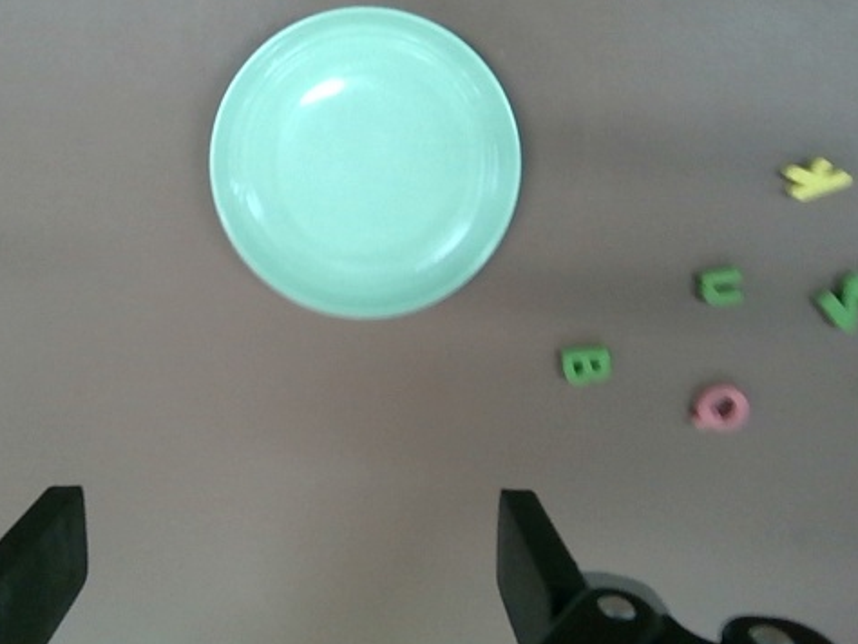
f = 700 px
Input: how far to the plate seen at [368, 154] from gripper tips in each direction
Answer in centimetres.
Output: About 3.2 cm to the right, 10.7 cm up and 31.6 cm forward.
